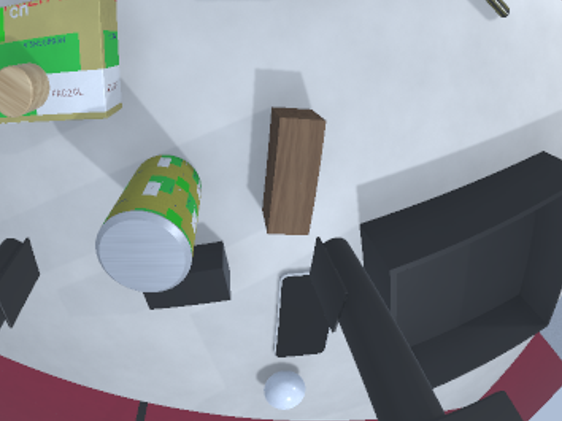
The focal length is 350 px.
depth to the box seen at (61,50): 8.2 in
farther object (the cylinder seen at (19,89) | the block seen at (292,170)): the block
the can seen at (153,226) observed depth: 8.1 in
